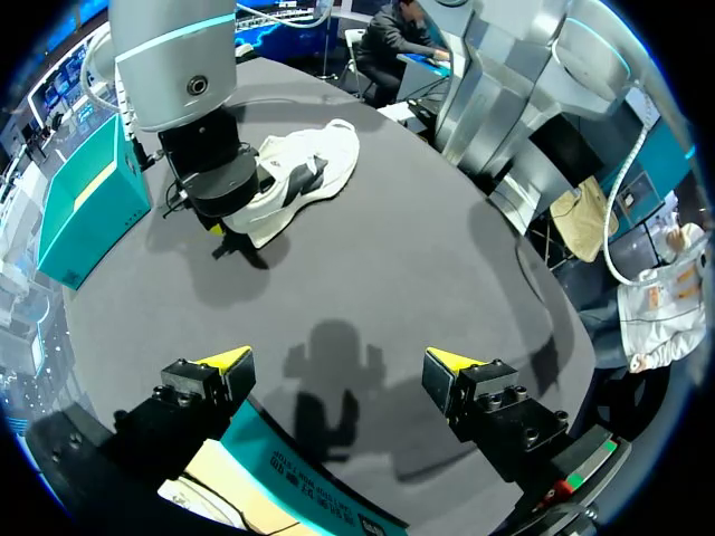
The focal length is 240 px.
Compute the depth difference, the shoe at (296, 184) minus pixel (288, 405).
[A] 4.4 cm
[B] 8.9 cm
[A] 4.4 cm
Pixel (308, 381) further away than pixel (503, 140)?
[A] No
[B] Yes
[A] No
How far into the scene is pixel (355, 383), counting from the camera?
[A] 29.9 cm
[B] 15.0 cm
[A] 29.9 cm
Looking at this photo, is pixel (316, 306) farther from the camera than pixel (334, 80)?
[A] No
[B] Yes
[A] No
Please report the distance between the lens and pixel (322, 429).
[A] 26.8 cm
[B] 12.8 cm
[A] 26.8 cm
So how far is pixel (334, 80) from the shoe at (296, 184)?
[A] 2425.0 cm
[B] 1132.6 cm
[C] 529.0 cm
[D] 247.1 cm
[D] 247.1 cm
